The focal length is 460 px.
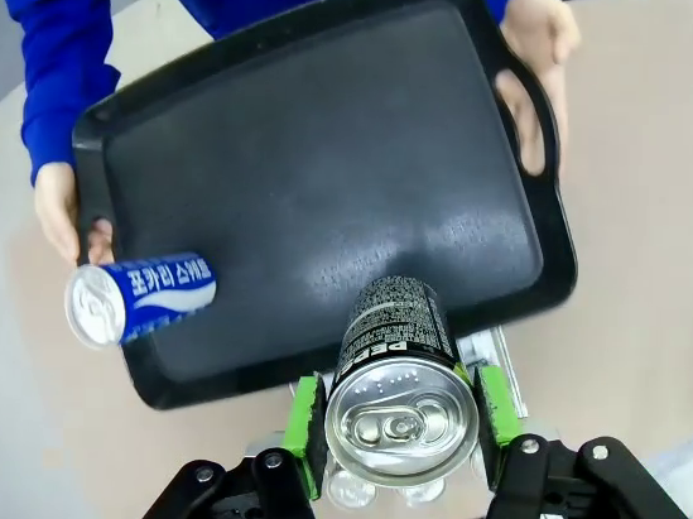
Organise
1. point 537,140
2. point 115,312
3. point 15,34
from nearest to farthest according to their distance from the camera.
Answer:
point 115,312 < point 537,140 < point 15,34

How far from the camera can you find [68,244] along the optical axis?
0.353 m

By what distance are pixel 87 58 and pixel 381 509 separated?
0.640m

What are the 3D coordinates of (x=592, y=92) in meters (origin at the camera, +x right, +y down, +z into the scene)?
(0.297, -0.206, 0.476)

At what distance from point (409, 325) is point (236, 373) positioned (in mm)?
270

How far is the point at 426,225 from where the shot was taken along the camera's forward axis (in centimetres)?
35.3

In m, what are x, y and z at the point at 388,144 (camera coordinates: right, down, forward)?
(0.032, -0.091, 0.352)

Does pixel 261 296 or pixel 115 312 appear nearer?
pixel 115 312

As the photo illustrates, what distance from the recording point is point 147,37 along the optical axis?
5.010 ft

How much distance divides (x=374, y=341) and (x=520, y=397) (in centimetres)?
43.0

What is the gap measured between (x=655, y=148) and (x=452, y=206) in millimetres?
336

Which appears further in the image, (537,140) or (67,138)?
(67,138)

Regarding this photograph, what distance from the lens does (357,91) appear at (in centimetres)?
35.2

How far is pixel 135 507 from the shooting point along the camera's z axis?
60.5 centimetres

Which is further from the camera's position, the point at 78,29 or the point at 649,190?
the point at 649,190

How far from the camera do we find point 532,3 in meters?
0.274

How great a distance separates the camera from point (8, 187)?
1598 mm

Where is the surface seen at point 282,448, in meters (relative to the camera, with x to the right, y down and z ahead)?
(-0.017, 0.050, 0.114)

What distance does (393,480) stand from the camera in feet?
0.434

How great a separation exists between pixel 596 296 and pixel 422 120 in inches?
12.36

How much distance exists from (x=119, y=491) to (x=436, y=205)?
2.159ft

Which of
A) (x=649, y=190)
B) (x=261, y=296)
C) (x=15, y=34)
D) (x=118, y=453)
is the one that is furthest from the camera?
(x=15, y=34)

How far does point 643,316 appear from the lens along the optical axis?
0.476m
